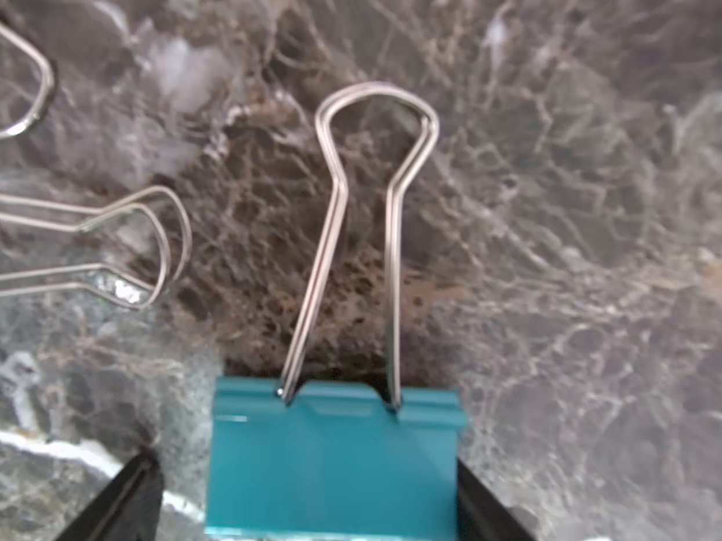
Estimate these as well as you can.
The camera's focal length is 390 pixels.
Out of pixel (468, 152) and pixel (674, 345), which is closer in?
pixel (468, 152)
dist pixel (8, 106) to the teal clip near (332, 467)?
8.3 centimeters
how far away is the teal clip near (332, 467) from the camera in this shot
7.8 centimeters
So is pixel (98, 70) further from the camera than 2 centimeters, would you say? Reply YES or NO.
YES
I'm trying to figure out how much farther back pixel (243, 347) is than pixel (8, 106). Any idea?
2.6 centimeters
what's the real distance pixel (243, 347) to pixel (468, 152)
5.6 centimeters
